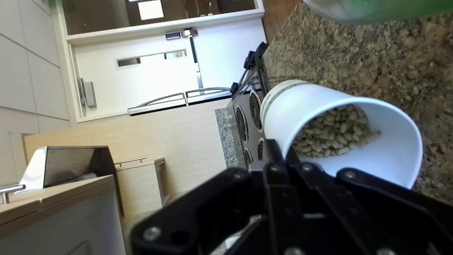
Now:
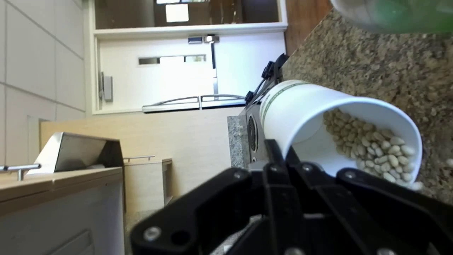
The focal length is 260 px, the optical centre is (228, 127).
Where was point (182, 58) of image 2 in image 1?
[162, 56]
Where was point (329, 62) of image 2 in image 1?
[308, 47]
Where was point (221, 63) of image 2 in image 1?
[202, 56]
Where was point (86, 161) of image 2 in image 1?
[76, 171]
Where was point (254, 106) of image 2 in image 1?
[241, 96]
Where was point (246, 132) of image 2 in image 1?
[235, 123]
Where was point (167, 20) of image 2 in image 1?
[142, 18]
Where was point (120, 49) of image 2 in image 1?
[97, 52]
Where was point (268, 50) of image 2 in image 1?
[248, 39]
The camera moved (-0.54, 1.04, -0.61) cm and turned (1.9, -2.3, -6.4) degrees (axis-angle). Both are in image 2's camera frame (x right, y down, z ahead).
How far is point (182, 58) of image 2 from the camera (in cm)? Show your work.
Match in image 1: (162, 56)
Lens distortion: small
Without the rotation = (162, 56) rotated by (-1.9, 2.3, 6.4) degrees = (181, 60)
Disparity in y = 60 - 58 = 2 px, too small to triangulate
Depth ~ 276.4 cm
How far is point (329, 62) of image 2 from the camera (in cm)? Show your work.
Match in image 1: (308, 47)
Lens distortion: small
Without the rotation = (308, 47) rotated by (-1.9, 2.3, 6.4) degrees = (327, 65)
Disparity in y = 65 - 62 = 3 px, too small to triangulate
Depth ~ 58.1 cm
